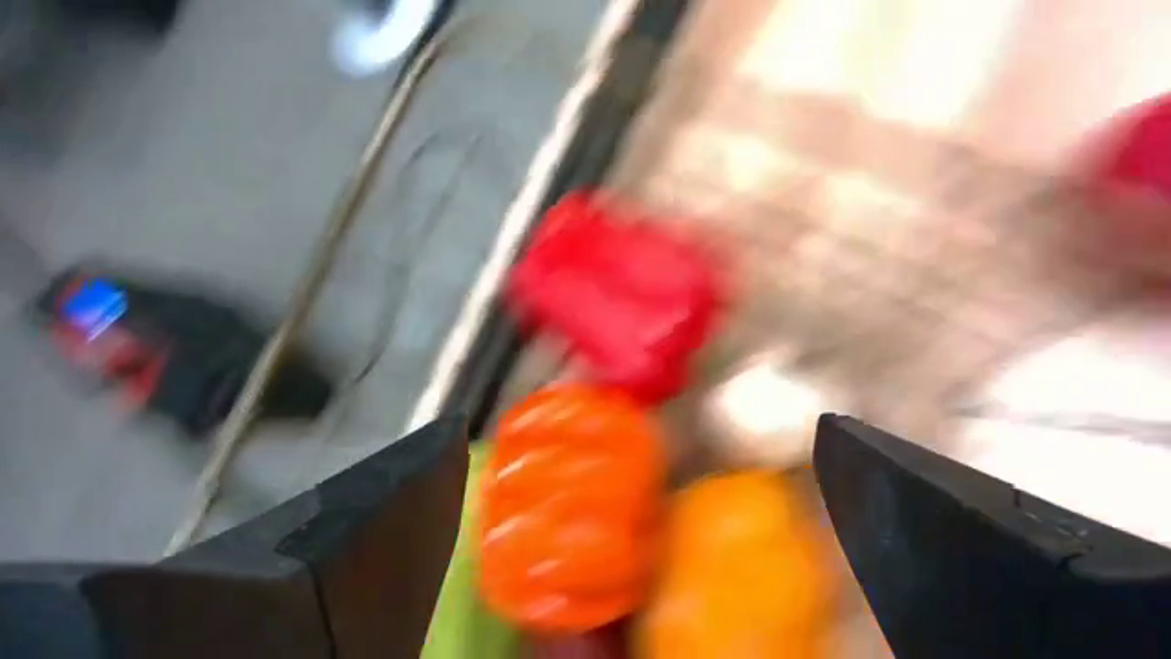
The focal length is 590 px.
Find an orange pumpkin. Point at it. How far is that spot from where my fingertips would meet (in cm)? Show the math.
Where the fingertips would meet: at (645, 438), depth: about 11.0 cm
Orange pumpkin: at (575, 467), depth: about 18.6 cm
Forward = object depth - fingertip depth = 18.6 - 11.0 = 7.6 cm
Right of the fingertips: about -1.5 cm
Down from the fingertips: about 2.2 cm
Total distance = sqrt(forward^2 + right^2 + down^2) = sqrt(7.6^2 + (-1.5)^2 + 2.2^2) = 8.1 cm
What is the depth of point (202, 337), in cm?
114.1
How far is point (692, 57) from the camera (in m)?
0.27
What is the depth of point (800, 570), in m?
0.19
